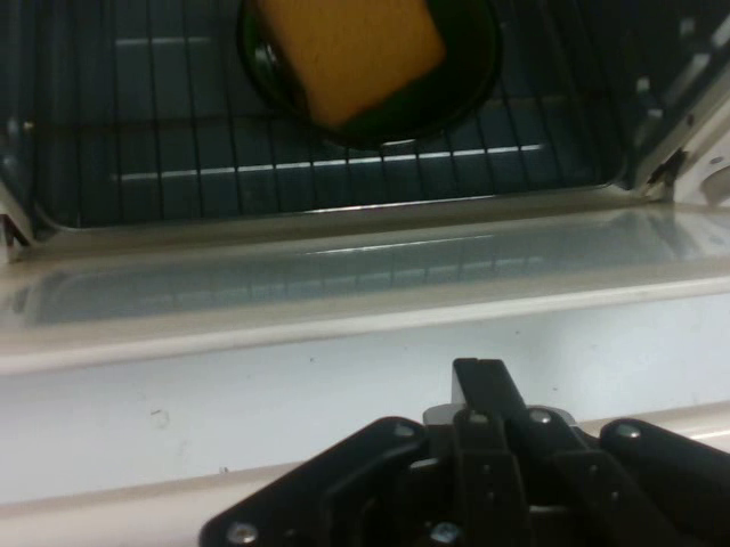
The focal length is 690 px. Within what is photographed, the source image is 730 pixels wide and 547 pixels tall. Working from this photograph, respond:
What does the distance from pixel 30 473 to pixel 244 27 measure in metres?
0.284

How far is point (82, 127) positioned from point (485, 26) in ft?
0.846

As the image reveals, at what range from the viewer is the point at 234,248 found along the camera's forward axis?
0.433 metres

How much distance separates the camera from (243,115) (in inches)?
18.31

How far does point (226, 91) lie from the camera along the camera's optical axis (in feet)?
1.542

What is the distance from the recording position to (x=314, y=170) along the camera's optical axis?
0.457 metres

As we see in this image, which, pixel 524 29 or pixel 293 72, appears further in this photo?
pixel 524 29

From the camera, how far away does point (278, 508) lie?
10.8 centimetres

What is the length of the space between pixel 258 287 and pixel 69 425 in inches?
5.39

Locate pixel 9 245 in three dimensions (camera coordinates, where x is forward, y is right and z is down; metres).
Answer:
(0.396, -0.203, -0.015)

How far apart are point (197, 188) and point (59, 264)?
0.311 ft

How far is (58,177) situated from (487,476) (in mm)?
384

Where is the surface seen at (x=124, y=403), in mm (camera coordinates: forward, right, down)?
(420, -145, 80)

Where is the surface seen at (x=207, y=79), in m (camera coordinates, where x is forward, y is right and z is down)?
(0.472, -0.108, -0.132)

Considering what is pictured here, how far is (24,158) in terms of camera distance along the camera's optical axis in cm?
39.1

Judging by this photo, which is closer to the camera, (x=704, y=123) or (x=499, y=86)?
(x=704, y=123)

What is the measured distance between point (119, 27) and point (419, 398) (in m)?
0.324

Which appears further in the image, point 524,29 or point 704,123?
point 524,29

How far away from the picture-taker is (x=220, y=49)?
0.481m

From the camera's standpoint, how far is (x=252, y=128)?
463 millimetres

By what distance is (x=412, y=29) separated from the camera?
1.346 ft
